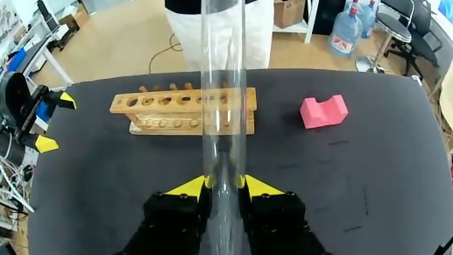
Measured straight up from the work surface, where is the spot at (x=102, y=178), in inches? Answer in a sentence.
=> It's 0.0 inches up.
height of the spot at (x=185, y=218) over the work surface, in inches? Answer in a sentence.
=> Its height is 8.4 inches.
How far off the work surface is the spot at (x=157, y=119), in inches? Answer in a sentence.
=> It's 0.6 inches up.
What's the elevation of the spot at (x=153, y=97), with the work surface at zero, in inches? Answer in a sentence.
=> It's 3.3 inches up.
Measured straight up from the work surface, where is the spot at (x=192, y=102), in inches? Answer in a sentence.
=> It's 3.3 inches up.
